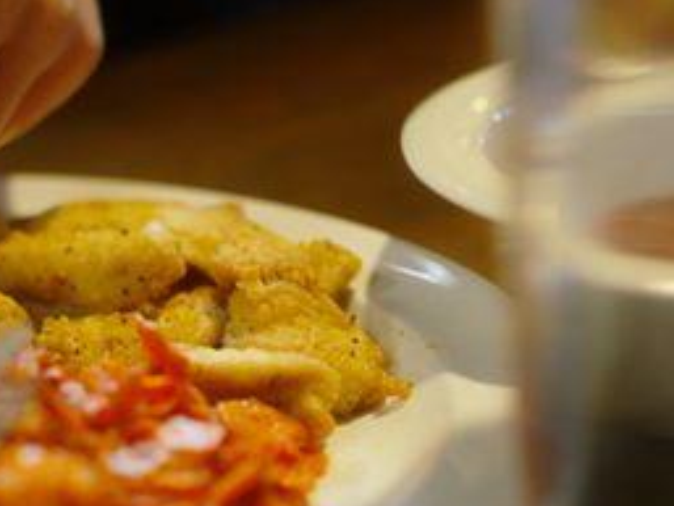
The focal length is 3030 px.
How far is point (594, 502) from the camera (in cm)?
56.4
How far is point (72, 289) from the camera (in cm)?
78.6
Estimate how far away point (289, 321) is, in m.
0.760
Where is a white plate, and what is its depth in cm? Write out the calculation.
Pixel: (462, 142)
Endpoints: (462, 77), (465, 208)
Apparent size = √((465 - 462)² + (208 - 77)²) = 131 px
Actual size ≈ 3.4 cm
Depth = focal length · actual size / apparent size = 3030 · 3.4 / 131 = 78.6 cm
